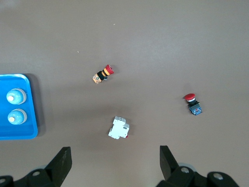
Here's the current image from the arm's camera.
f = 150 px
From where this photo was taken, how far away is the tray @ (33,113)?
[a] 37 inches
[b] 23 inches
[c] 61 inches
[d] 98 inches
[b] 23 inches
Distance from the spot at pixel (129,143) to the tray @ (33,113)?
[a] 16 inches
[b] 28 inches
[a] 16 inches
Calculate the distance from the spot at pixel (62,93) to the spot at pixel (128,16).
[a] 32 inches
[b] 15 inches
[c] 7 inches
[b] 15 inches
Tell me the distance between the camera and the spot at pixel (128,16).
[a] 14 inches
[b] 21 inches
[b] 21 inches
Depth estimate for the spot at pixel (157,79), please.
[a] 50 inches
[b] 76 inches
[c] 34 inches
[d] 22 inches
[d] 22 inches
Give me the depth of the spot at pixel (8,101).
[a] 48 inches
[b] 24 inches
[b] 24 inches
